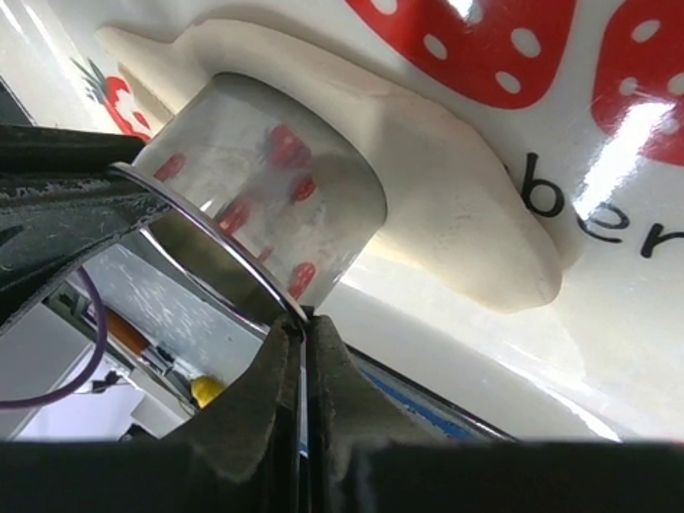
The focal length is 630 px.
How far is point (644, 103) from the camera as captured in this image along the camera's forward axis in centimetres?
8.9

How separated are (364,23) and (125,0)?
7.0 cm

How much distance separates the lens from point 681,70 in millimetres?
82

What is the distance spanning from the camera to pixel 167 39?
5.84 inches

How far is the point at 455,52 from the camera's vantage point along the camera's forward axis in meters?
0.10

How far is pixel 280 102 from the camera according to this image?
0.13 metres

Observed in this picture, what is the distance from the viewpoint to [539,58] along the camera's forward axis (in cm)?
9.3

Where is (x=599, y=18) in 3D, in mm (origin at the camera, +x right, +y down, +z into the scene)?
(33, -31, 82)

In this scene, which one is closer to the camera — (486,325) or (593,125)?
(593,125)

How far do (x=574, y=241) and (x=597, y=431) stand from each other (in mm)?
88

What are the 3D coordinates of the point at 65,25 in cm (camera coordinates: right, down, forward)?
(-8.0, -6.7, 17.5)

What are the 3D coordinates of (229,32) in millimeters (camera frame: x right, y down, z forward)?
(-23, -46, 125)

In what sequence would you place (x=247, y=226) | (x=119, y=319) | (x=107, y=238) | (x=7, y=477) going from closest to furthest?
(x=7, y=477) → (x=247, y=226) → (x=107, y=238) → (x=119, y=319)

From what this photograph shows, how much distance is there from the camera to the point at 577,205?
0.11m

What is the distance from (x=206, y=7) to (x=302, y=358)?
0.247 ft

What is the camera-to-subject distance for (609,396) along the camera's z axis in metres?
0.17

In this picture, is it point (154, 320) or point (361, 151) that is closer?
point (361, 151)

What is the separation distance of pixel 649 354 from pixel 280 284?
0.08m

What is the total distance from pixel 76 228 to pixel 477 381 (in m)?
0.14

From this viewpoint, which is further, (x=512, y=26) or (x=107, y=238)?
(x=107, y=238)

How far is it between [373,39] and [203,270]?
7.3 centimetres

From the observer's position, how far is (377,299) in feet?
0.67

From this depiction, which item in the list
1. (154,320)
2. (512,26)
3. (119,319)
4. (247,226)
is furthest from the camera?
(119,319)
